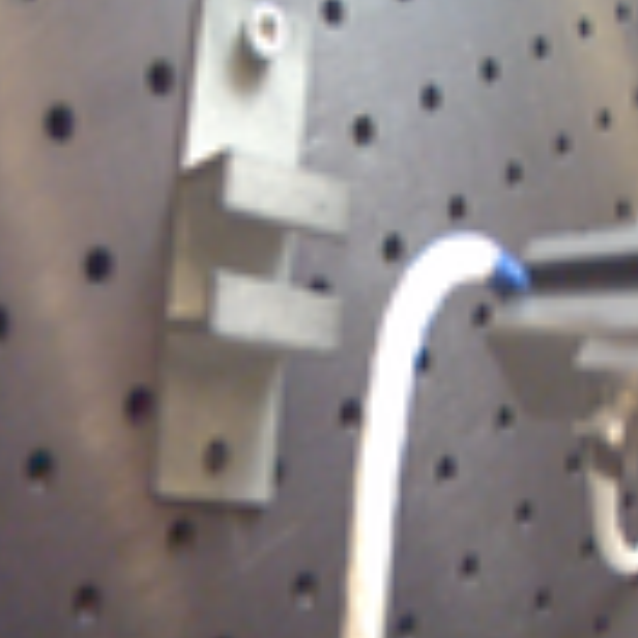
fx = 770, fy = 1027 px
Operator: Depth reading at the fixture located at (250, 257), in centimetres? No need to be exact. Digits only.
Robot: 17
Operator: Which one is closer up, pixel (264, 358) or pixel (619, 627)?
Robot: pixel (264, 358)
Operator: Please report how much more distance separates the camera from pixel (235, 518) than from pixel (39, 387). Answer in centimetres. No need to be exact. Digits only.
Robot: 2
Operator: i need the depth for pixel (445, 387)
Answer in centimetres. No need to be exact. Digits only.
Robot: 21
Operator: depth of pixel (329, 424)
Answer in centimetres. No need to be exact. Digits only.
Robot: 19
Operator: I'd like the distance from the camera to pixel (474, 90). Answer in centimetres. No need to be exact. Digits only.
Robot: 21
